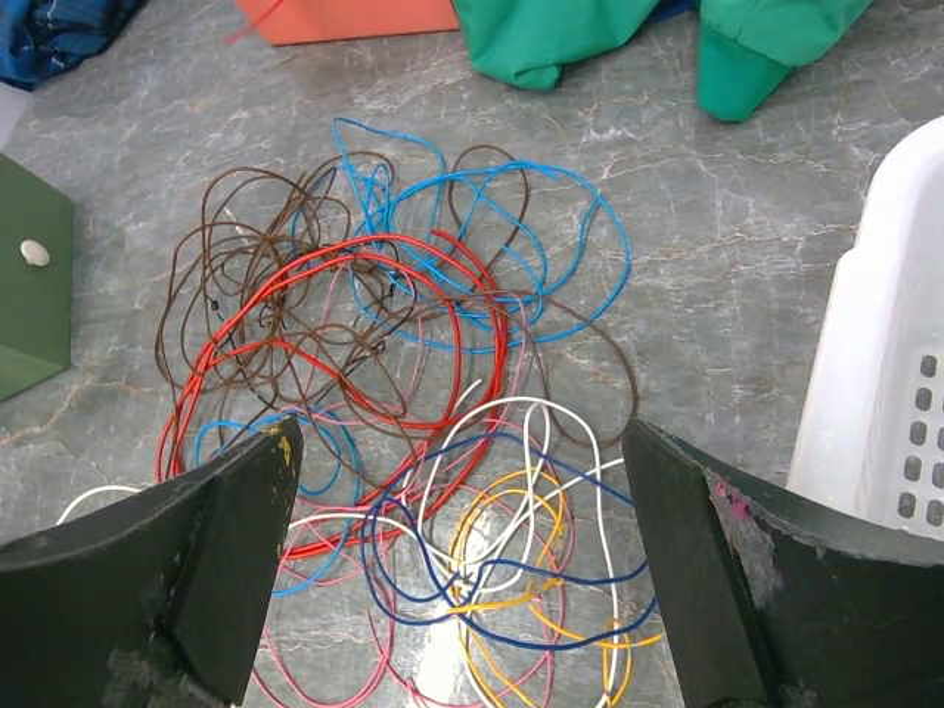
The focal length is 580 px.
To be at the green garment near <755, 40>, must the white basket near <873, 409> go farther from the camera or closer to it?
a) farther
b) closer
a
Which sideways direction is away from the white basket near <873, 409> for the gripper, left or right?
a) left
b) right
a
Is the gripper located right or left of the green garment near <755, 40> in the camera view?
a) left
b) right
a
